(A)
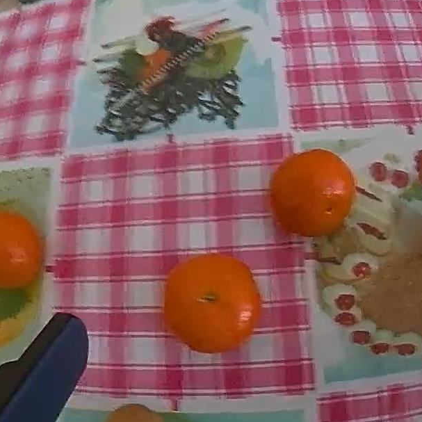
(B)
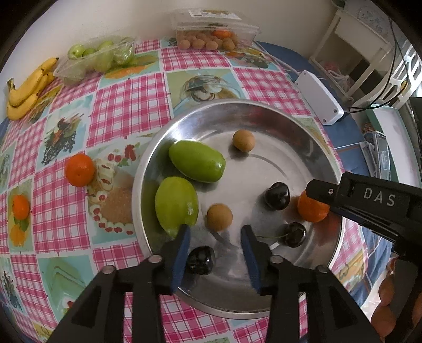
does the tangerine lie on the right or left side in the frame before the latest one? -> right
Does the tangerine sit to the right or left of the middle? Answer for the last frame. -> left
